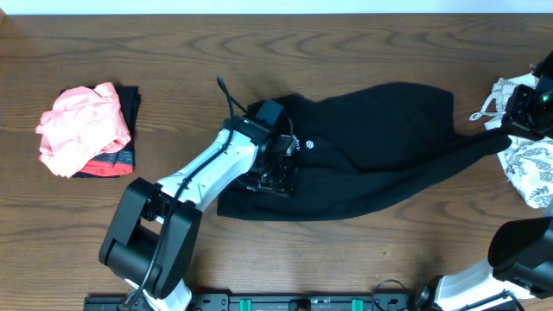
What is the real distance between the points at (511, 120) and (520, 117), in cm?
1.5
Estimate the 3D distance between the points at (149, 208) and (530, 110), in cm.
58.2
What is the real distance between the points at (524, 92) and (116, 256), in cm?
64.5
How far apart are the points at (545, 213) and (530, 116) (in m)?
0.217
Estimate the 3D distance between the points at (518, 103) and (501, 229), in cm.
22.8
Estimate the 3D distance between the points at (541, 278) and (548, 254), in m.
0.056
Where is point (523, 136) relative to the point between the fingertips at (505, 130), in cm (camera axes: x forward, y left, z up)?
-6.6, 0.8, -1.6
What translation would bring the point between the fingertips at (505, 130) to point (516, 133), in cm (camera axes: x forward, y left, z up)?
-7.3, 2.4, -1.0
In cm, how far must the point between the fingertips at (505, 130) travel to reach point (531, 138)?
8.1
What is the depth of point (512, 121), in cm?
62.1
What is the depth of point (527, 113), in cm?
61.7
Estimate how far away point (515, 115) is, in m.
0.619
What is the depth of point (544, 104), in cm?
58.0
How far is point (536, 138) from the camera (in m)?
0.635
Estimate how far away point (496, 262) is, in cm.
49.0
